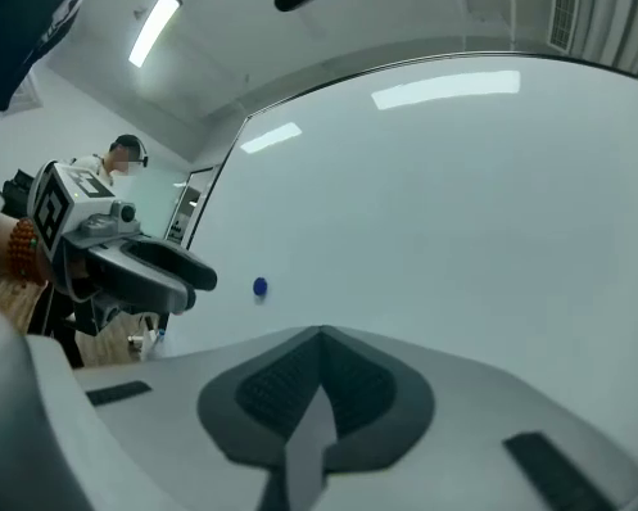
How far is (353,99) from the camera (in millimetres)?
318

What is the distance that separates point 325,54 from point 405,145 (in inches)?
77.95

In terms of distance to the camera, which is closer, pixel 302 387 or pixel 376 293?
pixel 302 387

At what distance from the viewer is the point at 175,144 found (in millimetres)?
2339

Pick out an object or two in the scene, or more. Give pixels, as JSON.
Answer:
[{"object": "sheet", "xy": [306, 459]}]

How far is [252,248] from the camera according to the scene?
1.090ft

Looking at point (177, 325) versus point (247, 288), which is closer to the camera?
point (247, 288)

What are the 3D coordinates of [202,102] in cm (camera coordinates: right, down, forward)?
(-159.6, -201.7, 189.1)

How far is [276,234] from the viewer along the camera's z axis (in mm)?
311

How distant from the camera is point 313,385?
10.2cm

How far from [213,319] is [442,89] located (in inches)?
22.77

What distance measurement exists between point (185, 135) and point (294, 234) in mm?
3567

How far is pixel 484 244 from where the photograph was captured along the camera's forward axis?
0.16 meters

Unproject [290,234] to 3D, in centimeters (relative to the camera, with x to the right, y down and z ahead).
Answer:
(-4.4, -3.2, 29.4)

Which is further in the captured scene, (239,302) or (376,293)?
(239,302)

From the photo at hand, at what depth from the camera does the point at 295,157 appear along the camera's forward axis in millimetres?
348

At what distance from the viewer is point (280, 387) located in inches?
3.05

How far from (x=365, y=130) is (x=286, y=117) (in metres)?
0.27
